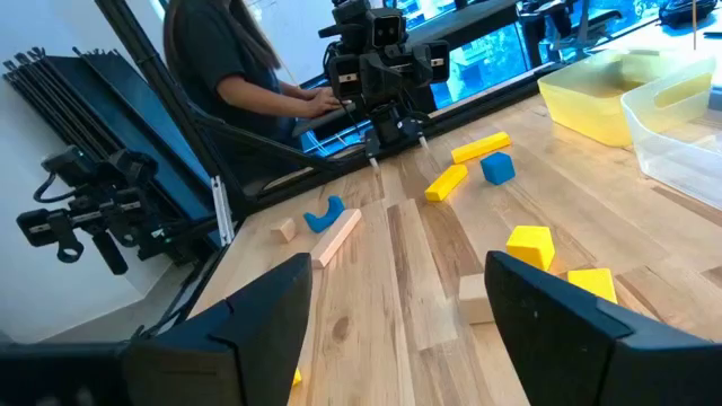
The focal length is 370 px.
Question: When a scanner sweeps this picture from top to bottom, does it reach the blue cube near (498,167) later than the plain tan block near (475,306)?
Answer: No

Question: If the blue cube near (498,167) were perfectly sharp in this shot, would any blur on the plain tan block near (475,306) come from it being behind the focus or in front of the focus?
Answer: In front of the focus

Question: Once the photo is flipped top to bottom, which side of the frame holds the blue cube near (498,167), left or right?
Answer: Right

